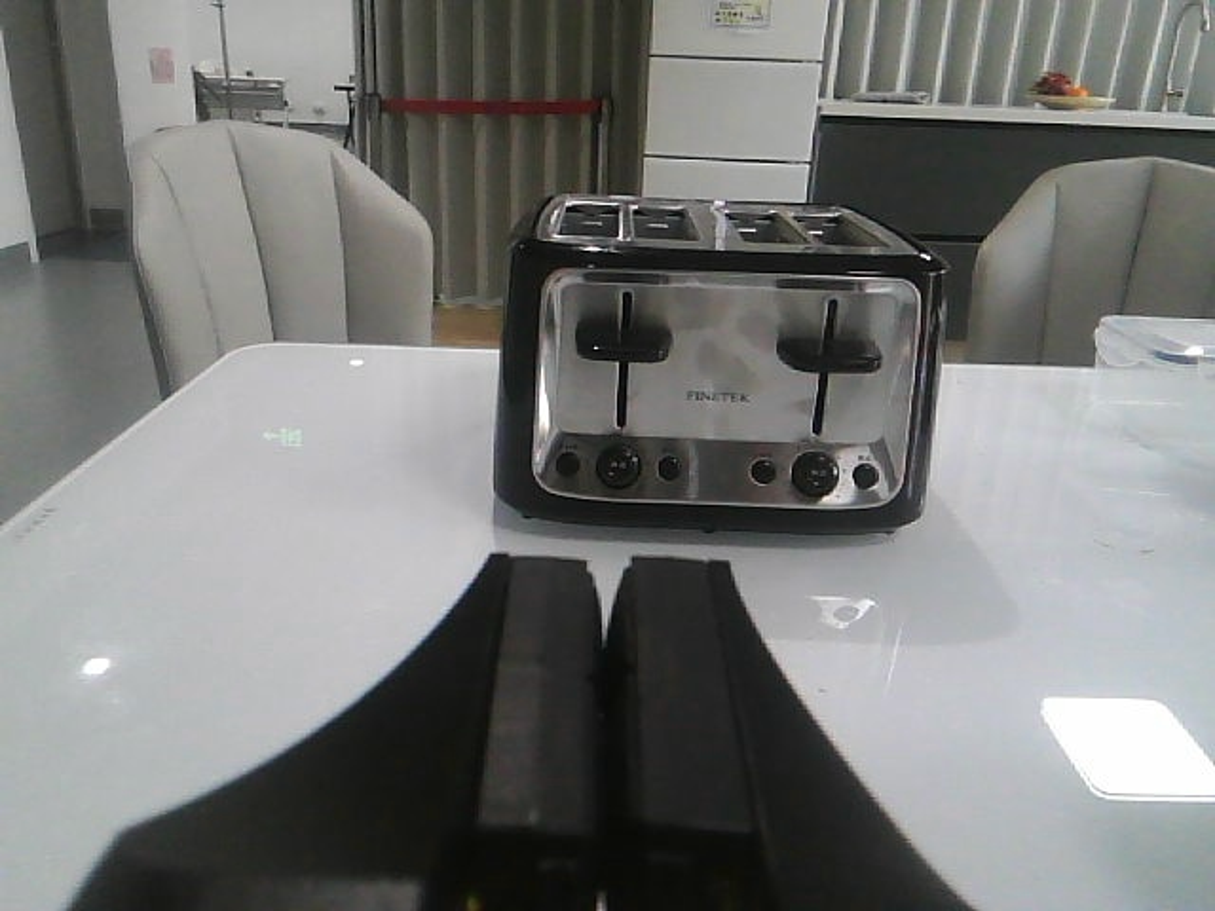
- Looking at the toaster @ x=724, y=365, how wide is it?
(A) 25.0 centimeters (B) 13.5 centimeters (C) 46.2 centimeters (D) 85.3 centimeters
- A
